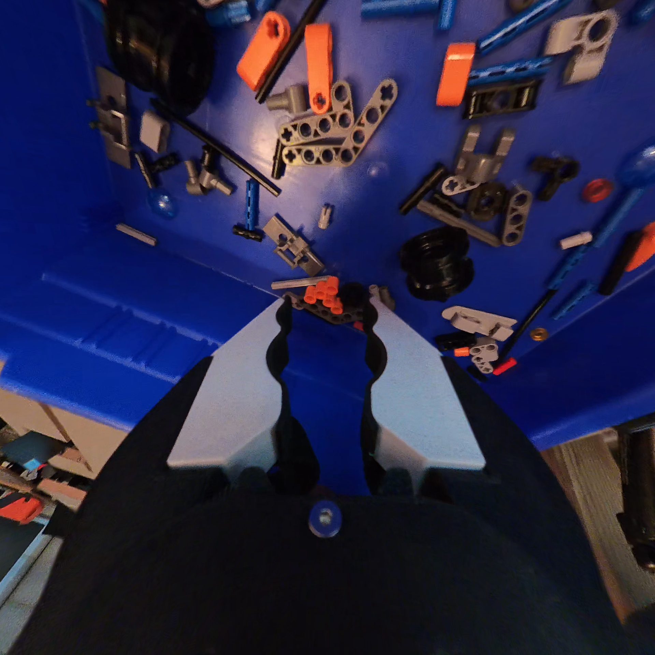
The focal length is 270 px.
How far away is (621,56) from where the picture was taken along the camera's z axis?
86 millimetres

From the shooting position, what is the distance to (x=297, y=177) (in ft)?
0.425

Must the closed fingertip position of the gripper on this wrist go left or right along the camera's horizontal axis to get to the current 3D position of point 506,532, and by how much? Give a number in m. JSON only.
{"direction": "right", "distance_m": 0.033}

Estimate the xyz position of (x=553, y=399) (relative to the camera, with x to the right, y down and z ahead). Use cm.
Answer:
(12.1, 3.8, 14.7)

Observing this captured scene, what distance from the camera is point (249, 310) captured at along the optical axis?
6.61 inches

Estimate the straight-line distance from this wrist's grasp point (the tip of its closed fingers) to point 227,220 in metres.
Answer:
0.071

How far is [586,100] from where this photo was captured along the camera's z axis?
93 mm

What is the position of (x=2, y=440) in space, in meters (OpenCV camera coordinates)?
(-4.521, 1.570, 3.827)

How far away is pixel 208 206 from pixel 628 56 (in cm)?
17.1

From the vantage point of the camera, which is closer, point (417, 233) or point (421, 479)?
point (421, 479)

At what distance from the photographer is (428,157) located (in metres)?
0.113

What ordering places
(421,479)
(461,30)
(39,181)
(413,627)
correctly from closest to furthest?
(413,627)
(421,479)
(461,30)
(39,181)

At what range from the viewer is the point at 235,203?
145 mm

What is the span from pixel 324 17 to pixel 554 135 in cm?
9.2

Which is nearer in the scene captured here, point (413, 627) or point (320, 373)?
point (413, 627)

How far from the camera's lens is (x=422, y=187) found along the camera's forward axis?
0.117 metres

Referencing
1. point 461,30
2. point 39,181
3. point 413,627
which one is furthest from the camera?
point 39,181

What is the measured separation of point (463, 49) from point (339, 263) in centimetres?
9.3

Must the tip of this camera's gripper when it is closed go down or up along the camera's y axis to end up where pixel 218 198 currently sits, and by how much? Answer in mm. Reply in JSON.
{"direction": "up", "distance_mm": 52}

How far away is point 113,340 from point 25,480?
14.971ft

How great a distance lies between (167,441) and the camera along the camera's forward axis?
6.6cm

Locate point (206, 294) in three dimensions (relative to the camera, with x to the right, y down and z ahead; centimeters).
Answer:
(-7.2, -2.0, 16.4)

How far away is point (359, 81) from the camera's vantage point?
0.103 m

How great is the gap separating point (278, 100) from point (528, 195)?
0.106 metres

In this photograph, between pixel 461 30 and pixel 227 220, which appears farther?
pixel 227 220

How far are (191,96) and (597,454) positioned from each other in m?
0.596

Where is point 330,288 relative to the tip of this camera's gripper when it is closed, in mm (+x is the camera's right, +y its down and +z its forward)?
(1, -6, 4)
